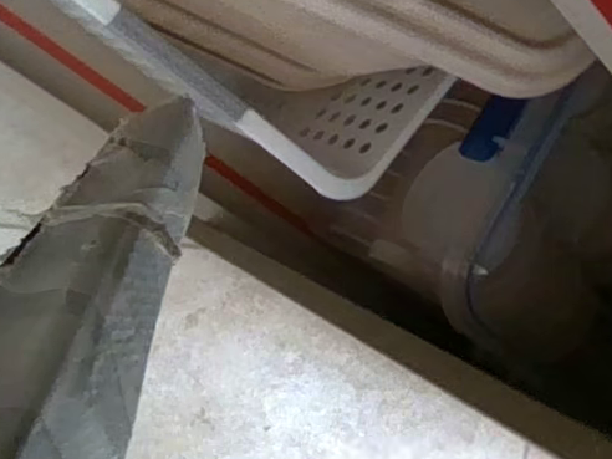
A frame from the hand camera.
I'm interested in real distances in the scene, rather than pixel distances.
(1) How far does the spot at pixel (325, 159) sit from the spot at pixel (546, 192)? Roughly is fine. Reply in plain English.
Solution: The distance from the spot at pixel (546, 192) to the spot at pixel (325, 159) is 15 cm.
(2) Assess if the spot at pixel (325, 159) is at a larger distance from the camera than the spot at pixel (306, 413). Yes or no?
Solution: no
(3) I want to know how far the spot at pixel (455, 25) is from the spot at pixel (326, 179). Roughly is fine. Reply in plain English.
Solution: From the spot at pixel (455, 25) to the spot at pixel (326, 179) it is 15 cm.
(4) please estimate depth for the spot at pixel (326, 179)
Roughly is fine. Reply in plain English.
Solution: The estimated depth of the spot at pixel (326, 179) from the camera is 44 cm.
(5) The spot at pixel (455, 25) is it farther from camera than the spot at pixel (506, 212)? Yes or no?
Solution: no
